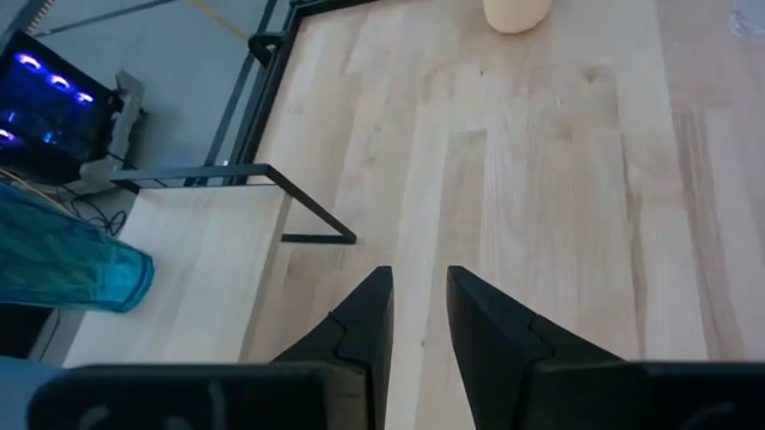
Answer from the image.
I want to know the distance between the gripper fingertips and the shared teal tumbler at [69, 268]. (in centimetres)
=> 31.5 cm
